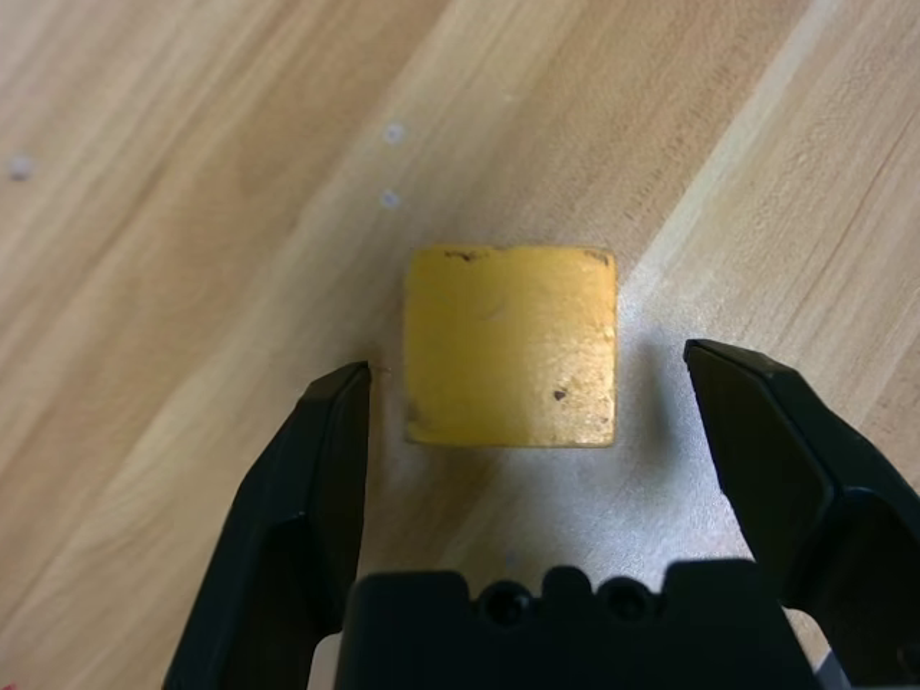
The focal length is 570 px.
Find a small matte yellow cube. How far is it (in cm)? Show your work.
Location: (511, 347)
Edges: (509, 247), (509, 447)
Size in the image = 447 - 247 = 200 px
Physical size ≈ 4.2 cm
Depth = focal length · physical size / size in the image = 570 · 4.2 / 200 = 12.0 cm
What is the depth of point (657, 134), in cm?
14.7
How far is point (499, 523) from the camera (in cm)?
14.3
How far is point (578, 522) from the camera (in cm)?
14.2
